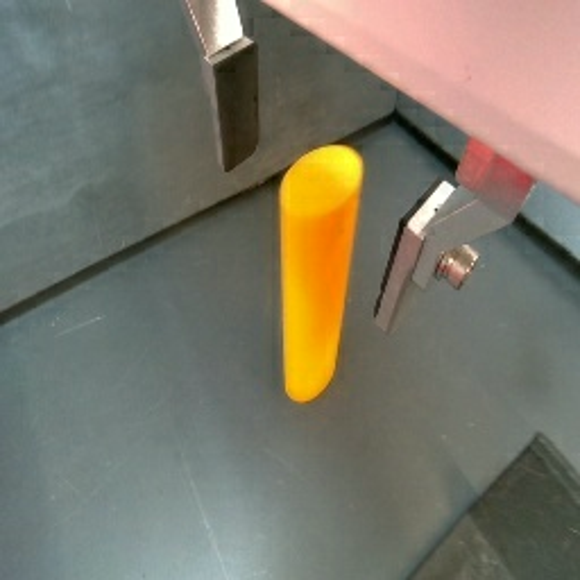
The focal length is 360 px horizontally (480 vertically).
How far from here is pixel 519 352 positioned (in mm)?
203

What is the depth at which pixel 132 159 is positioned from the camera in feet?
0.778

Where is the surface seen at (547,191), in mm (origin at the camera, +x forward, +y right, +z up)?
(241, 181, 52)

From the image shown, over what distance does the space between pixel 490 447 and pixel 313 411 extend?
90 mm

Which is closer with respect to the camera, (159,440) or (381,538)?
(381,538)

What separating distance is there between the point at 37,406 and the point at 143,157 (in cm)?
13.1

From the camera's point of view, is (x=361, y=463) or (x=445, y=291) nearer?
(x=361, y=463)

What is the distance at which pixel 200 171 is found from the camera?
255 mm

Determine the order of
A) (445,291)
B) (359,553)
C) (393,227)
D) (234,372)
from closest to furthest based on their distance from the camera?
(359,553)
(234,372)
(445,291)
(393,227)

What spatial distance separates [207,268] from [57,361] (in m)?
0.097

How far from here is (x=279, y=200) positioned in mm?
275

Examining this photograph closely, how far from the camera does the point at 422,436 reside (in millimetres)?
181

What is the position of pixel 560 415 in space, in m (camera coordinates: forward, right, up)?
(0.184, 0.146, -0.049)

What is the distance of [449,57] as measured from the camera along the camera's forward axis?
0.063 metres

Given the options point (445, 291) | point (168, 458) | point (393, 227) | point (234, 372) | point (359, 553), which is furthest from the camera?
point (393, 227)

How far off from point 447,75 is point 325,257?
0.216ft

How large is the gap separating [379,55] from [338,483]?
14.5 cm

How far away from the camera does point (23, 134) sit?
213mm

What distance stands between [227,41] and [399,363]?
5.97 inches

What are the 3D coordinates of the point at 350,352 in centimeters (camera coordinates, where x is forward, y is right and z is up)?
(20.6, 3.9, -2.6)

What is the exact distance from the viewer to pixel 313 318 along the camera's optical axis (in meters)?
0.146

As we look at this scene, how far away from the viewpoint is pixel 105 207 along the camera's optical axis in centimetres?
23.3
